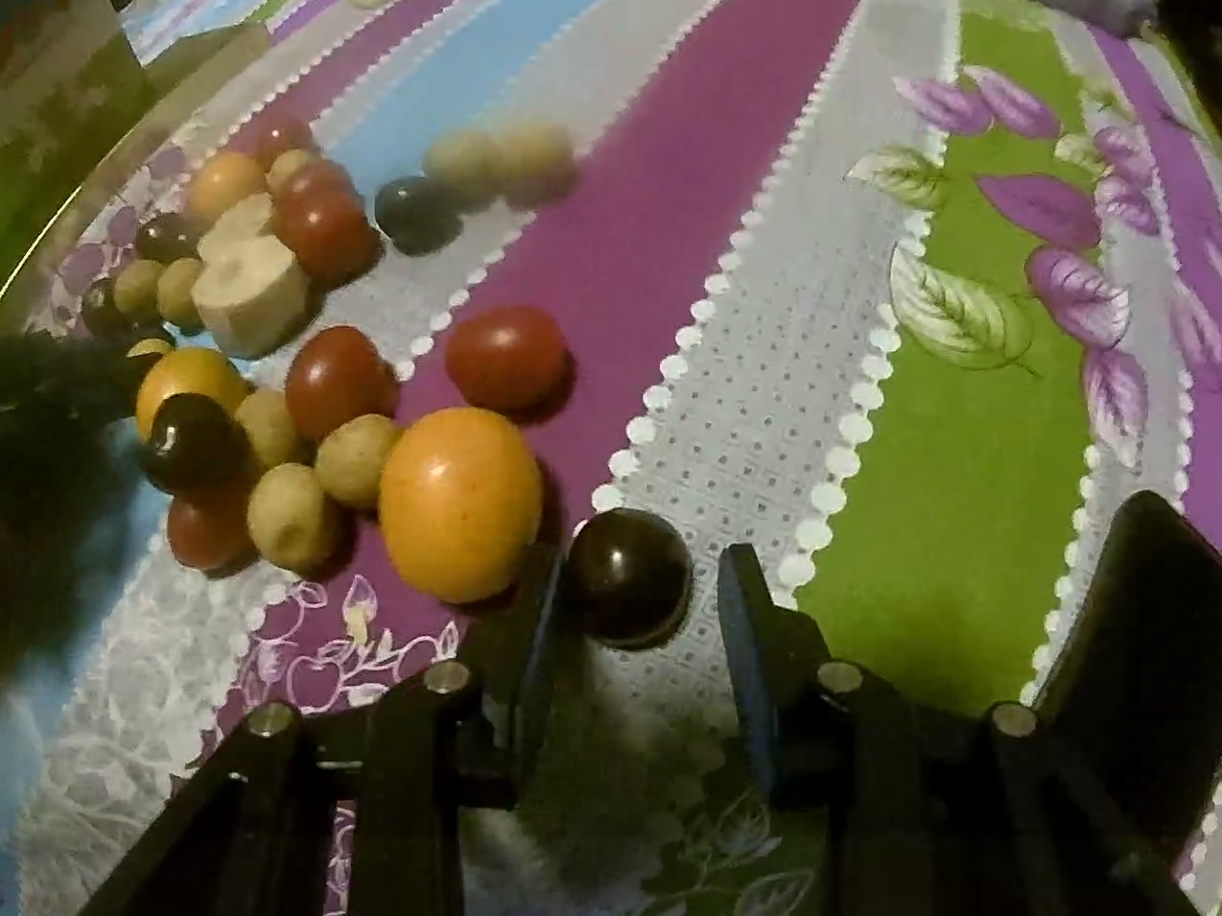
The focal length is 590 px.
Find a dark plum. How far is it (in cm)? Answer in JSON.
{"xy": [629, 577], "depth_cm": 10.8}
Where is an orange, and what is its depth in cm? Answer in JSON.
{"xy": [459, 502], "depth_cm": 10.6}
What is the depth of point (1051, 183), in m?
0.156
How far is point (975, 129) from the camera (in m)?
0.169
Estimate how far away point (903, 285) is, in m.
0.145
